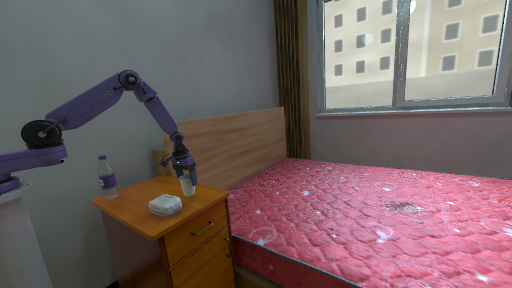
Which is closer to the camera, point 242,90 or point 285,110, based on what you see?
point 242,90

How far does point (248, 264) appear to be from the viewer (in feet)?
3.639

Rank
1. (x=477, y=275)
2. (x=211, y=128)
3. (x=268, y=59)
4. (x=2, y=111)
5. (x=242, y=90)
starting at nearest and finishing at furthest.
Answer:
(x=477, y=275), (x=2, y=111), (x=211, y=128), (x=242, y=90), (x=268, y=59)

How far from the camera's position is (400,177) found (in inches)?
66.96

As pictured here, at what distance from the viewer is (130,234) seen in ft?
2.912

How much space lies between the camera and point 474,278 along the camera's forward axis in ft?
2.490

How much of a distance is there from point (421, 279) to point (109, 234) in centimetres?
142.3

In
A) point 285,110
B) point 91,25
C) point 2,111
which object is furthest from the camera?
point 285,110

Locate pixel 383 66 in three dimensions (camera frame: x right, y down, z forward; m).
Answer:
(2.236, -1.359, 3.580)

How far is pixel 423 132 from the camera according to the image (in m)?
2.073

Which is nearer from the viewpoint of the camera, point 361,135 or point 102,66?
point 102,66

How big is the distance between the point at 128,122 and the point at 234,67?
1170 mm

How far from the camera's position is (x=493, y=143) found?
1.811m

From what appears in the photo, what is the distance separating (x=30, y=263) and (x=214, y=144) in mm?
1116

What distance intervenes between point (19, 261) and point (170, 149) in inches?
31.33

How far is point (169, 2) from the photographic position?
4.843 feet

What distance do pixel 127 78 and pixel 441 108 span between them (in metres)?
2.636

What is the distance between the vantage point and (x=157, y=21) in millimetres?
1412

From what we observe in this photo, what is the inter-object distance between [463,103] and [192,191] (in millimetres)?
2509

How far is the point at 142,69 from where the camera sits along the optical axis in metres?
1.347

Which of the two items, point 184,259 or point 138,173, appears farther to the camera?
point 138,173

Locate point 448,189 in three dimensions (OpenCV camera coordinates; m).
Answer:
(1.354, 0.320, 1.436)

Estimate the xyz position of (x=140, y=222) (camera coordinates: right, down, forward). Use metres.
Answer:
(-0.448, 0.305, 0.793)
